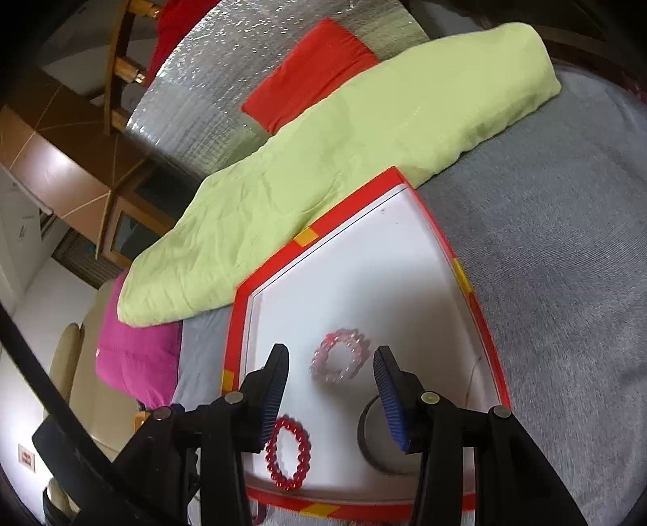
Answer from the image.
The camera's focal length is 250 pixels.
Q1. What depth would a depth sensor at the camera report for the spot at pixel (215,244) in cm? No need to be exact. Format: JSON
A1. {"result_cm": 34}

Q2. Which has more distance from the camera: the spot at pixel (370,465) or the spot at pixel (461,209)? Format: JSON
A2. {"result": "spot at pixel (461,209)"}

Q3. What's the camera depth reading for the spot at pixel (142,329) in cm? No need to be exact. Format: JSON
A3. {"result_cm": 45}

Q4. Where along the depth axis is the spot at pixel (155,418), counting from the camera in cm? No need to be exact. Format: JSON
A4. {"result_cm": 6}

